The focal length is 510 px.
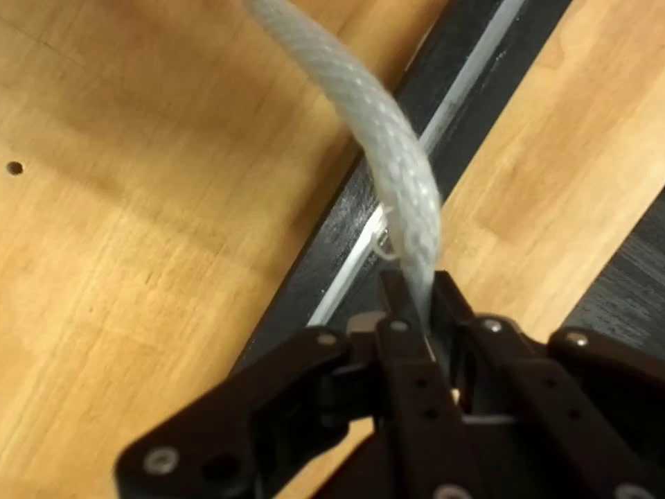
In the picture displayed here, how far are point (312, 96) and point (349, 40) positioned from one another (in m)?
0.045

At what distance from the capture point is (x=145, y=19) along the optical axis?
1.056ft

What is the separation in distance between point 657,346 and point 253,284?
159.2 cm

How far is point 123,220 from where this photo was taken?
0.355 m

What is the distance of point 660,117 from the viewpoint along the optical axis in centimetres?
43.2

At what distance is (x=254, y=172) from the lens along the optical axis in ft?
1.200

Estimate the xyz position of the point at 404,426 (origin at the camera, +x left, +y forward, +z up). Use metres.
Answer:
(-0.012, 0.084, -0.029)

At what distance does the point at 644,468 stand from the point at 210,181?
0.326 metres

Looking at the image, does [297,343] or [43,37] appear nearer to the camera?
[297,343]

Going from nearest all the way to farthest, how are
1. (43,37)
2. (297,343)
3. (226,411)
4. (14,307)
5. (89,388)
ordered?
1. (226,411)
2. (297,343)
3. (43,37)
4. (14,307)
5. (89,388)

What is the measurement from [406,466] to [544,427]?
0.089ft

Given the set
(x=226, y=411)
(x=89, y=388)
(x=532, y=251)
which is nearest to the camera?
(x=226, y=411)

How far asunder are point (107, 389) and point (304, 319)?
0.171m

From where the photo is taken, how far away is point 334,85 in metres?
0.149

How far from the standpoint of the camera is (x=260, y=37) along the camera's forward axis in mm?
340

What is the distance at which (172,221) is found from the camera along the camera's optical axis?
363mm

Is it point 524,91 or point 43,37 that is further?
point 524,91

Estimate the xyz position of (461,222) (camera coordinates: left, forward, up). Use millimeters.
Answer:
(-106, 419, 22)

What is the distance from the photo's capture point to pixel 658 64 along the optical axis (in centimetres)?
41.6

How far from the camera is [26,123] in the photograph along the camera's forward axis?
324 mm

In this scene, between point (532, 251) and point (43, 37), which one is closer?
point (43, 37)

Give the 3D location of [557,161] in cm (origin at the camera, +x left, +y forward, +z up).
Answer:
(-18.5, 42.2, 7.3)

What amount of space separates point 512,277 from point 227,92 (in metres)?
0.282
